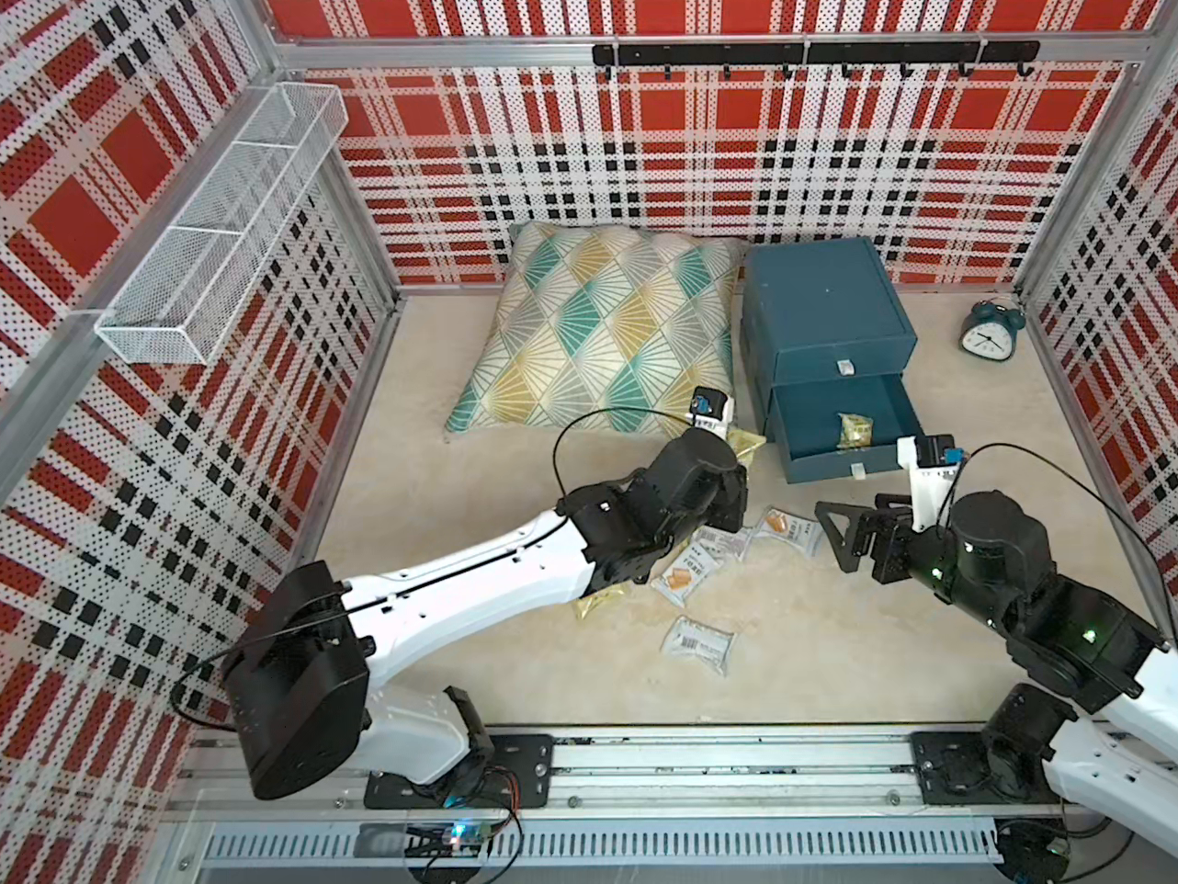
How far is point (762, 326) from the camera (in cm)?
87.7
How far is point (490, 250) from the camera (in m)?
1.24
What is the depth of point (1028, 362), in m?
1.13
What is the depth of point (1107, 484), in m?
1.04
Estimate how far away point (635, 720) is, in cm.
78.7
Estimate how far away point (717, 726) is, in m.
0.79
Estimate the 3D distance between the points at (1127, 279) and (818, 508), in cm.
65.8
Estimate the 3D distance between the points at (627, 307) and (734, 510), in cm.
38.6
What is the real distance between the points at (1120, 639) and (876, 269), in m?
0.55
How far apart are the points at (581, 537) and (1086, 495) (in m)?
0.48
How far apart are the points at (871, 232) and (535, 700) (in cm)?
92.0
